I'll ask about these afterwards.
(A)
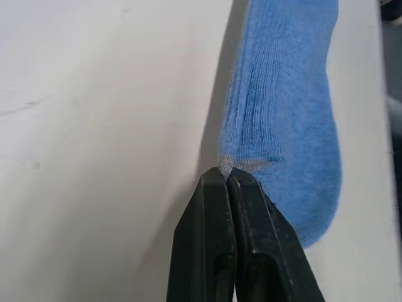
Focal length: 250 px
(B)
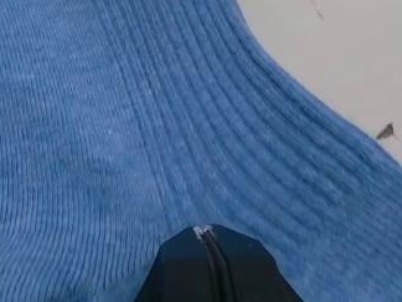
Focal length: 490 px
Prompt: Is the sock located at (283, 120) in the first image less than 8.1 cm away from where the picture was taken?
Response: no

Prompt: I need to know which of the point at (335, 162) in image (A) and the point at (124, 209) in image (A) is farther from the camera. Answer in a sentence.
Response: I think the point at (335, 162) in image (A).

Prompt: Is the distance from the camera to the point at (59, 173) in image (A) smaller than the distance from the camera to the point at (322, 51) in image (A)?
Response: yes

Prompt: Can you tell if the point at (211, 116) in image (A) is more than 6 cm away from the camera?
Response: yes

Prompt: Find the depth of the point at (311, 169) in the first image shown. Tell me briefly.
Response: Roughly 12.3 cm.

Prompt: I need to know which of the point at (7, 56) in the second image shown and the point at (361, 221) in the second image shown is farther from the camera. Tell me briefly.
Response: The point at (7, 56) in the second image shown.

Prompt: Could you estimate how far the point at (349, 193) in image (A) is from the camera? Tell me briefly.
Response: Around 12.9 cm.

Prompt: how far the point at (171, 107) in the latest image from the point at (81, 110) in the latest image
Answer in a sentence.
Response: That's roughly 2.2 cm.

